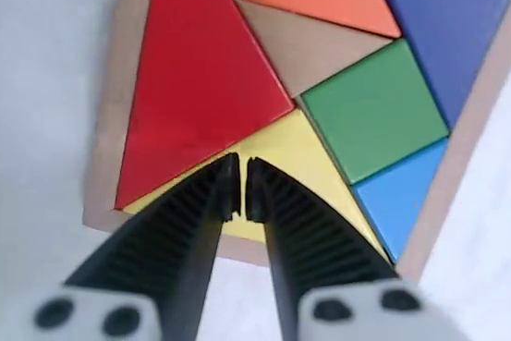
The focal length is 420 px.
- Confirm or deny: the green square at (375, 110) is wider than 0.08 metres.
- No.
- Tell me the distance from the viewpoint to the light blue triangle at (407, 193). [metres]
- Approximately 0.137 metres.
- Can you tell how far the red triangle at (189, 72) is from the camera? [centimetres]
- Somewhere near 12.7 centimetres.
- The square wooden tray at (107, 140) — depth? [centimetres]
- I'd estimate 13.4 centimetres.
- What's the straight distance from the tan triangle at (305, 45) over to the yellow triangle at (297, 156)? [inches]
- It's about 1.4 inches.
